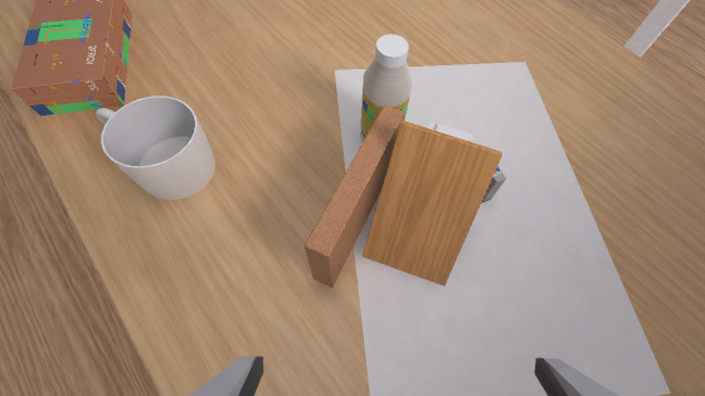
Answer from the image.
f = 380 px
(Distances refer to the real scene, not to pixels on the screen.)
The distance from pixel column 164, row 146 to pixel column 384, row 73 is 10.5 inches.
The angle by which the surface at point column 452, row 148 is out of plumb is 34°.
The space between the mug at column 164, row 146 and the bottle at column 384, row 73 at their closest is 6.6 inches.
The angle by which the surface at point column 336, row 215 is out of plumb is 90°.
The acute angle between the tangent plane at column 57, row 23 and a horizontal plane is 0°.
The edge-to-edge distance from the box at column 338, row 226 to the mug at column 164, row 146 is 6.1 inches.
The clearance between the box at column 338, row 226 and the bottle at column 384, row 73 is 0.4 inches.
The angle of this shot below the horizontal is 63°.
